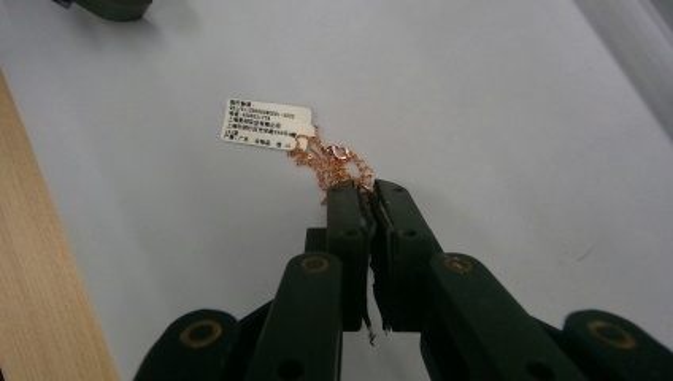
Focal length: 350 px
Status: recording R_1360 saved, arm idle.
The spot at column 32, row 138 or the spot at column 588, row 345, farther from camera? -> The spot at column 32, row 138.
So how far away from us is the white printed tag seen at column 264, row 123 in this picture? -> 11.7 centimeters.
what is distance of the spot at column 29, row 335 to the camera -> 13.4 centimeters.
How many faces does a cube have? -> A cube has six faces.
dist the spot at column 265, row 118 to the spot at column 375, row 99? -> 3.8 centimeters.
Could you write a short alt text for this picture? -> A dark robotic gripper reaches toward a fine chain with a small label on a pale surface.
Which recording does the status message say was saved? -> The saved recording is R_1360.
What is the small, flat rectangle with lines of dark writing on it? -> A printed label or tag
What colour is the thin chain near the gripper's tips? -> The chain is a rose-gold or coppery colour.
